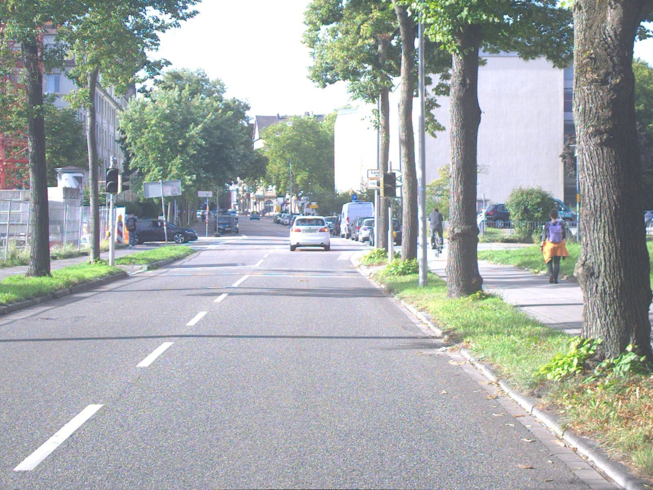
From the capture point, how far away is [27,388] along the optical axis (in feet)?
41.2

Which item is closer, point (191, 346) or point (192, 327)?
point (191, 346)

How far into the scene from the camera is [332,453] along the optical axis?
9.12m

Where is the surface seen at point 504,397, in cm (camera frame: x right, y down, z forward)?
(152, 130, 1199)

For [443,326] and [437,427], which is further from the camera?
[443,326]

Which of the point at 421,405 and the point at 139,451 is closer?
the point at 139,451

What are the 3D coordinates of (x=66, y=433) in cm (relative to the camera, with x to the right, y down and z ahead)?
(-186, 134, 1001)

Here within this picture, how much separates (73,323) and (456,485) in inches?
538

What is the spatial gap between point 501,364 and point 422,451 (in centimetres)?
517

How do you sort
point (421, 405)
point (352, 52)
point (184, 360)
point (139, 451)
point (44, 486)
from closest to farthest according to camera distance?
point (44, 486) → point (139, 451) → point (421, 405) → point (184, 360) → point (352, 52)

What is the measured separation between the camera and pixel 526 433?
32.7 feet

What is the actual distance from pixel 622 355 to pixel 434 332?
8.34 metres

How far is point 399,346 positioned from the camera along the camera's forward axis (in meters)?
17.3

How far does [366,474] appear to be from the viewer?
8391 mm

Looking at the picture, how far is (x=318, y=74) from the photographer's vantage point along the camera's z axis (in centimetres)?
4948

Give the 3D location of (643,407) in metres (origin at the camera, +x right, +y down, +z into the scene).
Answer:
(2.26, 1.15, 10.03)

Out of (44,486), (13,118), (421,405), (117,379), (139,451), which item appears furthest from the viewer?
(13,118)

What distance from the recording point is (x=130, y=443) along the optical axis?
9503 millimetres

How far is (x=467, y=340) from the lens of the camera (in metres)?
17.3

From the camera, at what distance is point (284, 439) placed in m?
9.68

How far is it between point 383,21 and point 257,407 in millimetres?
34359

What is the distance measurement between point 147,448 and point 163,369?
197 inches

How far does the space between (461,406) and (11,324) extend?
10887 millimetres
